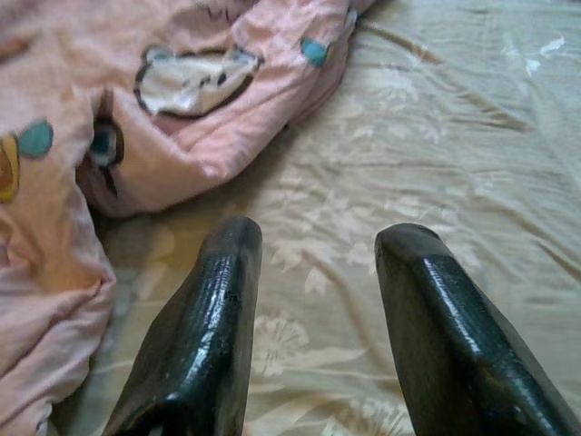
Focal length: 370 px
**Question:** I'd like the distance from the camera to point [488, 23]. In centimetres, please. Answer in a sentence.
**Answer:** Point [488, 23] sits 66 centimetres from the camera.

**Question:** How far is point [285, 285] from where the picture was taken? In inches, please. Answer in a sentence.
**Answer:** The camera is separated from point [285, 285] by 14 inches.

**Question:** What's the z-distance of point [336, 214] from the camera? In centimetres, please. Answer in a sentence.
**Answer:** The depth of point [336, 214] is 42 centimetres.

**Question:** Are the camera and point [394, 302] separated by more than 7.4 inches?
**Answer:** no

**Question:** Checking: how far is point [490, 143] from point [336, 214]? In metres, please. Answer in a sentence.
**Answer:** Point [336, 214] lies at a distance from point [490, 143] of about 0.25 metres.

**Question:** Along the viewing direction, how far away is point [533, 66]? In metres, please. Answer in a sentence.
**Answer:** The distance from the camera to point [533, 66] is 0.59 metres.

